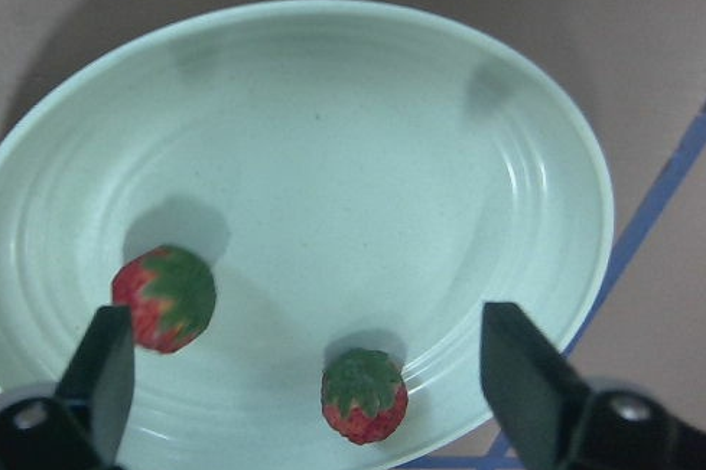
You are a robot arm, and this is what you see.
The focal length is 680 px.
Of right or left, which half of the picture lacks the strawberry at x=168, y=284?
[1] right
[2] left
[1]
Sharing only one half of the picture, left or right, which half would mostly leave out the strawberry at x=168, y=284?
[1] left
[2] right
[2]
